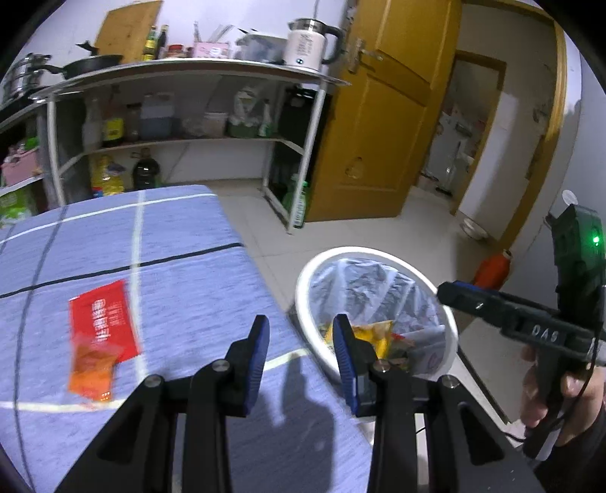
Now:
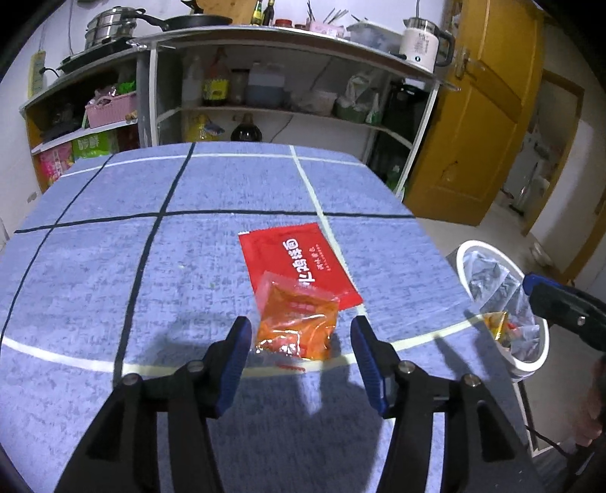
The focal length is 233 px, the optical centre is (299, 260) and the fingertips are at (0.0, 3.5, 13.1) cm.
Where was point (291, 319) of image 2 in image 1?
[84, 370]
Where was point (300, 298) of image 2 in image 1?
[91, 354]
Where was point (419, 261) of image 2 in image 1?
[223, 298]
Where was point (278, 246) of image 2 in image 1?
[90, 308]
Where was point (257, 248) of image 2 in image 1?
[77, 312]
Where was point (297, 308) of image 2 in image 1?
[87, 362]
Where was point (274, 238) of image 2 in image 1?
[89, 300]
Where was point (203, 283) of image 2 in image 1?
[47, 344]
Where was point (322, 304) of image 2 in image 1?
[103, 358]
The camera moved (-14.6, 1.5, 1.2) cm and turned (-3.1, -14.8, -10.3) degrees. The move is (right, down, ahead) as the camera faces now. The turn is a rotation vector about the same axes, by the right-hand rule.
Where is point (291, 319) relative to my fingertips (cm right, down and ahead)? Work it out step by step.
Match in image 1: (84, 370)
Lens distortion: too large to triangulate
Depth by eye ≈ 14.3 cm
Right of the camera = (x − centre x) × depth / focal length = (291 − 299) × 14.3 / 233 = -0.5 cm
Down from the camera = (y − centre y) × depth / focal length = (319 − 260) × 14.3 / 233 = 3.6 cm
From the fingertips = (right, down, depth) − fingertips = (-0.5, 3.6, 14.3) − (0.0, 3.5, 13.1) = (-0.5, 0.1, 1.2) cm
Between the fingers? maybe
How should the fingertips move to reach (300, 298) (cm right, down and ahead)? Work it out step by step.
Match in image 1: (91, 354)
Lens distortion: too large to triangulate
Depth by eye ≈ 15.5 cm
Right of the camera = (x − centre x) × depth / focal length = (300 − 299) × 15.5 / 233 = 0.1 cm
Down from the camera = (y − centre y) × depth / focal length = (298 − 260) × 15.5 / 233 = 2.5 cm
From the fingertips = (right, down, depth) − fingertips = (0.1, 2.5, 15.5) − (0.0, 3.5, 13.1) = (0.1, -1.0, 2.4) cm
Between the fingers? no
